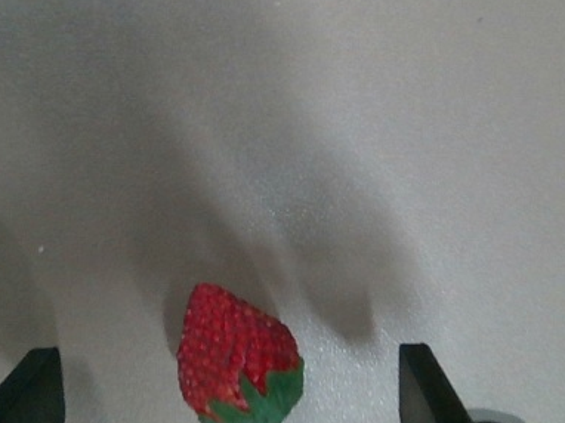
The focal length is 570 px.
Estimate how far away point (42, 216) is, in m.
0.154
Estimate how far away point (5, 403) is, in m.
0.123
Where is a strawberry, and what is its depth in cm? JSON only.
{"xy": [238, 355], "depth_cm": 13.6}
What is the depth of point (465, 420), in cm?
11.4
